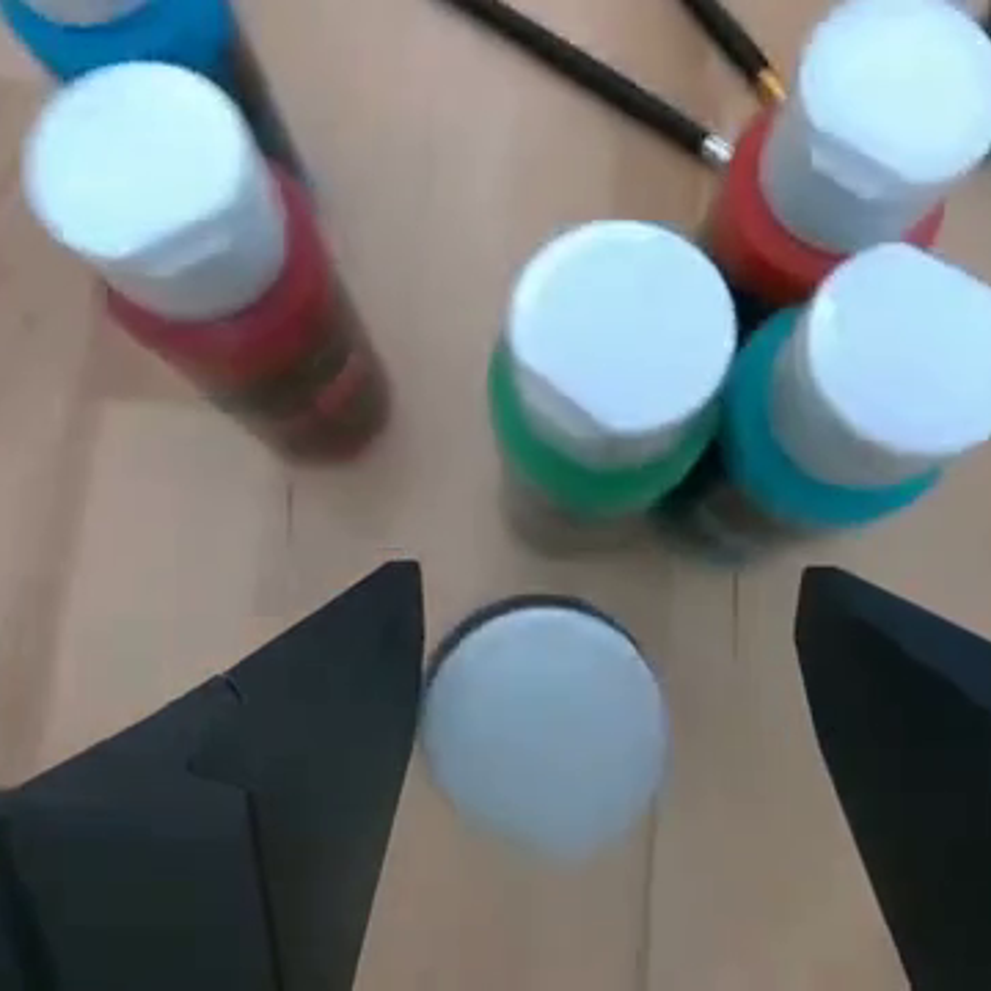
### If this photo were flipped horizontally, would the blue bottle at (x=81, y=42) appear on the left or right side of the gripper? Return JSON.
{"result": "right"}

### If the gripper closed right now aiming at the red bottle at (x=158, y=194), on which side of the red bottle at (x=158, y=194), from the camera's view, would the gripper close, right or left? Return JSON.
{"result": "right"}

